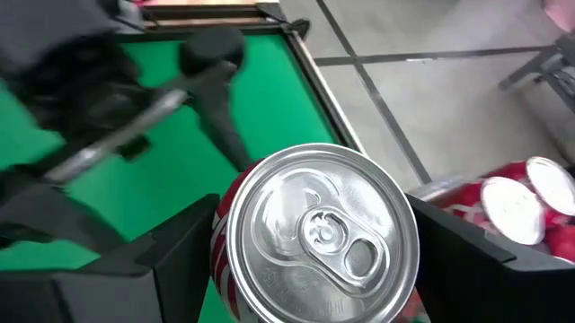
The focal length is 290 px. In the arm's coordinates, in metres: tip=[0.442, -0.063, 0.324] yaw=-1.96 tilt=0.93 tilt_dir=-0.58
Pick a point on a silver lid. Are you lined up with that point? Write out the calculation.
Silver lid: at (322, 241)
Spot straight below the gripper: (314, 208)
Error right in the image ≈ -0.007 m, ignoring height (the point only appears right of the landing spot because of the viewpoint)
Error up in the image ≈ -0.019 m
Image right, in the arm's axes = (cos(yaw), sin(yaw)) = (cos(-1.96), sin(-1.96)) = (-0.379, -0.925)
Image up, in the arm's axes = (-sin(yaw), cos(yaw)) = (0.925, -0.379)
Move = error right · image right + error up · image up = -0.007 · (-0.379, -0.925) + (-0.019) · (0.925, -0.379) = (-0.015, 0.014) m
Goal = tip + move = (0.442, -0.063) + (-0.015, 0.014) = (0.427, -0.049) m
Length of the move = √((-0.015)² + 0.014²) = 0.021 m
Lined up (within 0.02 m)? 0.021 ≥ 0.02, so no
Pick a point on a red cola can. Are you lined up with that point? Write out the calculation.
Red cola can: at (537, 171)
Spot straight below the gripper: (314, 208)
Error right in the image ≈ 0.234 m
Error up in the image ≈ 0.082 m
Image right, in the arm's axes = (cos(yaw), sin(yaw)) = (cos(-1.96), sin(-1.96)) = (-0.379, -0.925)
Image up, in the arm's axes = (-sin(yaw), cos(yaw)) = (0.925, -0.379)
Move = error right · image right + error up · image up = 0.234 · (-0.379, -0.925) + 0.082 · (0.925, -0.379) = (-0.013, -0.248) m
Goal = tip + move = (0.442, -0.063) + (-0.013, -0.248) = (0.429, -0.311) m
Length of the move = √((-0.013)² + (-0.248)²) = 0.248 m
Lined up (within 0.02 m)? 0.248 ≥ 0.02, so no
